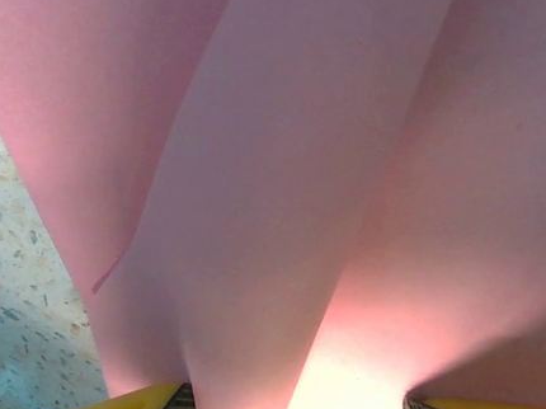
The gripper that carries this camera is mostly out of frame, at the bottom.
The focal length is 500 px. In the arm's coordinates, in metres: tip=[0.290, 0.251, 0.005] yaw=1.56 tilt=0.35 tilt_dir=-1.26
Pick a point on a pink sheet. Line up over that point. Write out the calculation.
Pink sheet: pixel (395, 127)
Spot straight below the gripper: (318, 393)
Gap right in the image ~ 0.010 m
Gap up in the image ~ 0.056 m
Image right, in the arm's axes = (cos(yaw), sin(yaw)) = (cos(1.56), sin(1.56)) = (0.011, 1.000)
Image up, in the arm's axes = (-sin(yaw), cos(yaw)) = (-1.000, 0.011)
Move = gap right * image right + gap up * image up = 0.010 * (0.011, 1.000) + 0.056 * (-1.000, 0.011) = (-0.056, 0.011) m
New position = tip + move = (0.290, 0.251) + (-0.056, 0.011) = (0.234, 0.262) m
Length of the move = sqrt((-0.056)**2 + 0.011**2) = 0.057 m
Lined up before the move (within 0.02 m)? 0.057 >= 0.02, so no
